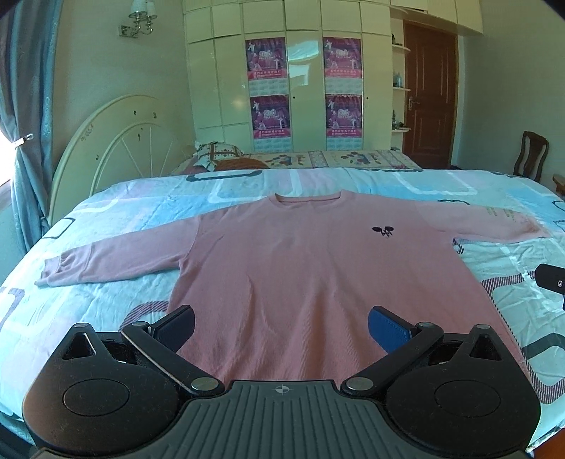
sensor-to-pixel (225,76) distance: 2.18 m
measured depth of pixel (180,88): 2.01 m
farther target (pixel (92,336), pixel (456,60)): pixel (456,60)
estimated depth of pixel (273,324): 0.33 m
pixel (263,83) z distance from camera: 2.24 m
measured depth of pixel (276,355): 0.29 m
